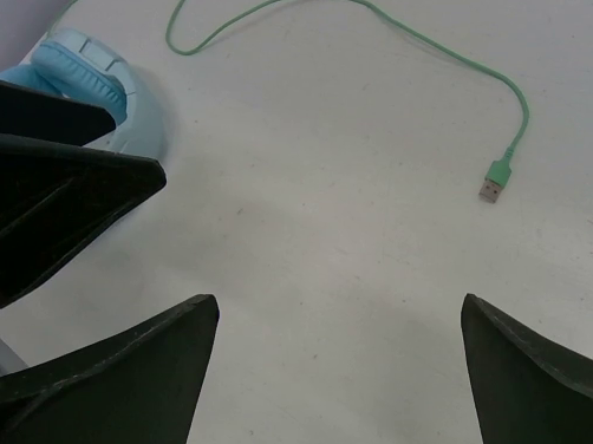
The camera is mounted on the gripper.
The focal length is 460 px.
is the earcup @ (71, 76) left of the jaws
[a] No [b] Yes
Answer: b
